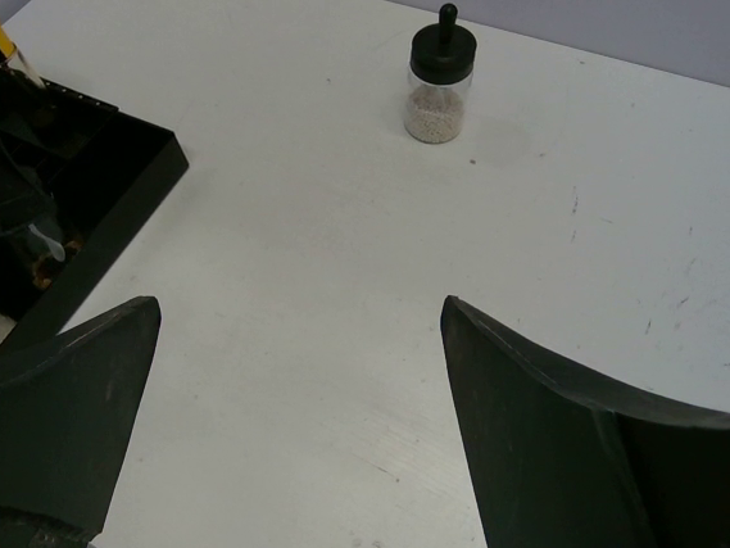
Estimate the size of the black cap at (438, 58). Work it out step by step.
True size ≈ 6.0 cm
Edges: (420, 77), (467, 29)
Size in the image = √((467 - 420)² + (77 - 29)²) = 67 px
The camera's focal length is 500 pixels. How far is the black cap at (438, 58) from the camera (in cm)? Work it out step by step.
Depth = focal length × true size / size in the image = 500 × 6.0 / 67 = 44.8 cm
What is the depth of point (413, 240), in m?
0.500
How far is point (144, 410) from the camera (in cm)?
44.2
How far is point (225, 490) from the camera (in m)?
0.404
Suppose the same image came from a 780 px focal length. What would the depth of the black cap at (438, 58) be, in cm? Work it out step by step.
Depth = focal length × true size / size in the image = 780 × 6.0 / 67 = 69.9 cm
